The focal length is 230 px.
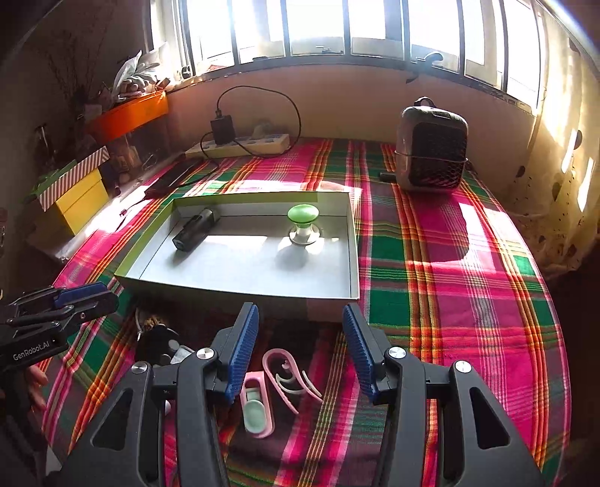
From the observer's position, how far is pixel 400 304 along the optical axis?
0.620 feet

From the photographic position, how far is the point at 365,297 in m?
0.199

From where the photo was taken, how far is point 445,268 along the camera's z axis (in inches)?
8.36

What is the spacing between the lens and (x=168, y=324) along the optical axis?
183 millimetres

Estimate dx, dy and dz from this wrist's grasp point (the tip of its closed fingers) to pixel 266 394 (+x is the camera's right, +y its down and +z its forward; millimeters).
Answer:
(-22, 56, -1)

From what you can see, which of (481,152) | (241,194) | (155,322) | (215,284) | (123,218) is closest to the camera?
(155,322)

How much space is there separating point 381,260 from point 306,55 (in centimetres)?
49.9

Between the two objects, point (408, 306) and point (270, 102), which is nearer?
point (408, 306)

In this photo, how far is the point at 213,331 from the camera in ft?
0.603

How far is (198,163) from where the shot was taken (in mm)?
471

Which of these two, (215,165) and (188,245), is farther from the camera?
(215,165)

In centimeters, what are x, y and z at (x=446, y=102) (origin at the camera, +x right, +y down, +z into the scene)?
(35.2, -35.4, 37.5)

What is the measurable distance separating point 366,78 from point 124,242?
587 mm

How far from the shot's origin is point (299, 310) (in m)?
0.174

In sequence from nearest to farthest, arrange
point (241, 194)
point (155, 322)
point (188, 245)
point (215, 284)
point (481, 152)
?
1. point (155, 322)
2. point (215, 284)
3. point (188, 245)
4. point (241, 194)
5. point (481, 152)

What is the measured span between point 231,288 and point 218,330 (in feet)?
0.150

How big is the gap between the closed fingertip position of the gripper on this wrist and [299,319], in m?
0.058

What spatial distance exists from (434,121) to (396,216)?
15.0 centimetres

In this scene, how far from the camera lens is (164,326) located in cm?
15.7

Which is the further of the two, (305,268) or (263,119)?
(263,119)

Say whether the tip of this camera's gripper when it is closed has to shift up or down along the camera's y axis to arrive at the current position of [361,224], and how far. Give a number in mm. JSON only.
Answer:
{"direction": "up", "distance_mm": 69}

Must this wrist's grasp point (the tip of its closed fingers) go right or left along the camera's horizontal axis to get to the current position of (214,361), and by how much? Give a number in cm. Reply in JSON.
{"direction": "left", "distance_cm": 3.1}

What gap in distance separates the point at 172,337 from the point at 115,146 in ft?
1.987

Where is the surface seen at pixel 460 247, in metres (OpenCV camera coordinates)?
(0.198, -0.005, 0.231)

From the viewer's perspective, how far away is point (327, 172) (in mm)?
379

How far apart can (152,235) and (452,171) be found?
16.93 inches

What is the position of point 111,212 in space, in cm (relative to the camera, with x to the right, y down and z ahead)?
(-40.8, -8.6, 37.9)
